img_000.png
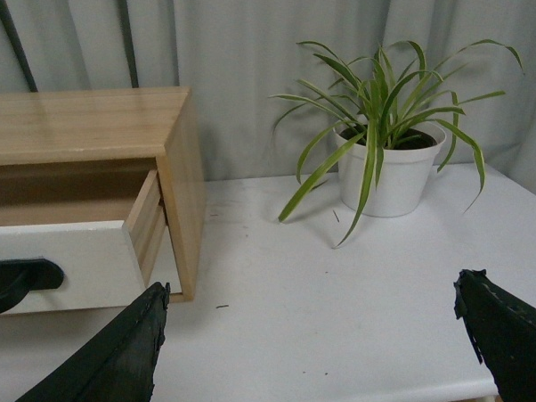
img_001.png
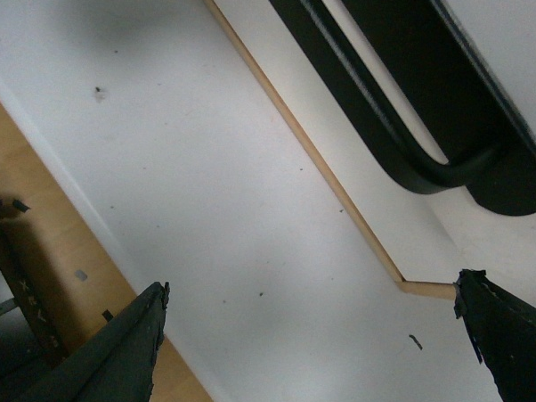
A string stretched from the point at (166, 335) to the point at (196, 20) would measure 23 cm.
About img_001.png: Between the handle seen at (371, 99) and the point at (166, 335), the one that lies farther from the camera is the point at (166, 335).
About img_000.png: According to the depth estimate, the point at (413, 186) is 57 cm from the camera.
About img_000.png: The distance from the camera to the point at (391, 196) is 58 cm.
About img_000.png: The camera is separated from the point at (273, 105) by 65 cm.
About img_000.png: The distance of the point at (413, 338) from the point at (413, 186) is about 26 cm.
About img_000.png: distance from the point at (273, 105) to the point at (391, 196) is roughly 26 cm
